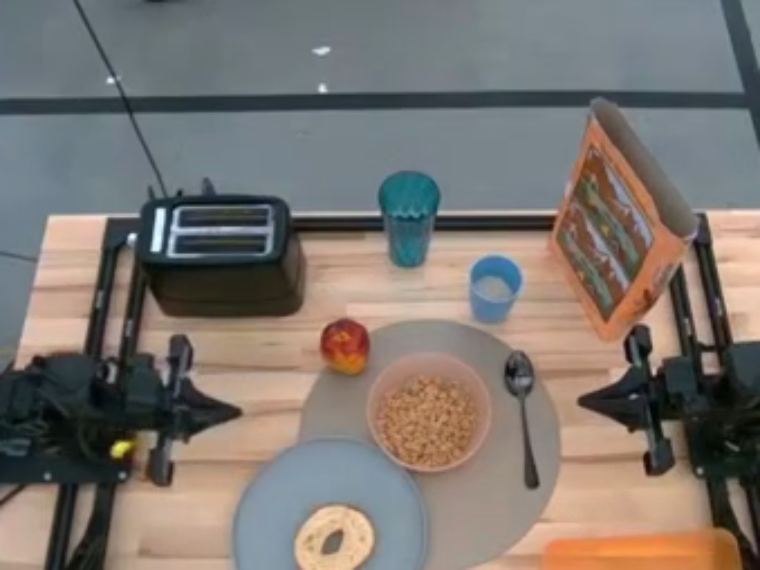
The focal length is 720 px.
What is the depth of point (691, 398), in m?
0.795
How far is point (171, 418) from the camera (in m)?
0.851
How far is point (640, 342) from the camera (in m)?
0.879
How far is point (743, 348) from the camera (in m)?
0.796
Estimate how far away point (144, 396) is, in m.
0.800
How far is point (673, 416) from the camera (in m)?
0.863
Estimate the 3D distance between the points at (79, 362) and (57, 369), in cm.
2.4
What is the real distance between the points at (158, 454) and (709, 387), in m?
0.654
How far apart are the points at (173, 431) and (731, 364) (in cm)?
64.8
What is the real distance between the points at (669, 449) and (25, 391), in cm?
75.8
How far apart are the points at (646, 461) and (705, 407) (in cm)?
11.2
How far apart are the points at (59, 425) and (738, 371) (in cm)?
81.4
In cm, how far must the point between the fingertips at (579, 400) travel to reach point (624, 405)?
5.3
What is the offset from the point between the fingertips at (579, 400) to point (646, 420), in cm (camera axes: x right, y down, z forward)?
7.3, 2.1, -2.8
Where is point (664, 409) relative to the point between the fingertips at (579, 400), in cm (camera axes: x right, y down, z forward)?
9.3, 0.8, -3.2
